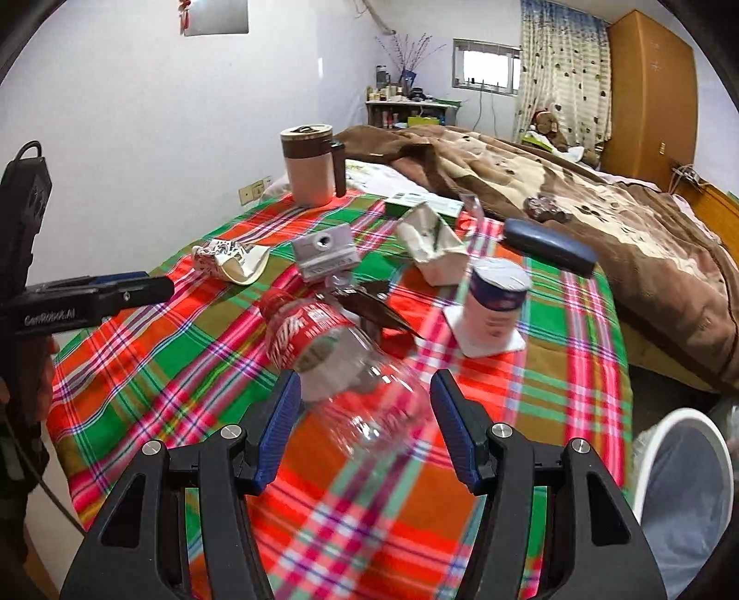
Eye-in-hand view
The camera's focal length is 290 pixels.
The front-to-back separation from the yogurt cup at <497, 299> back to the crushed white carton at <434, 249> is 8.3 centimeters.
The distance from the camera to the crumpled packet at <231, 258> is 25.9 centimeters.
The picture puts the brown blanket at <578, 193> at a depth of 79.5 centimeters.
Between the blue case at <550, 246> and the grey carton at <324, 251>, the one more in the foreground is the grey carton.
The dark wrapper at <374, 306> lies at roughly 20.2 centimeters from the camera.
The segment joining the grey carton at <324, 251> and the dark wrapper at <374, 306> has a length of 6.2 centimeters.
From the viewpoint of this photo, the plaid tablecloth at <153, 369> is 20.2 centimeters away.
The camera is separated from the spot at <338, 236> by 22.5 centimeters.
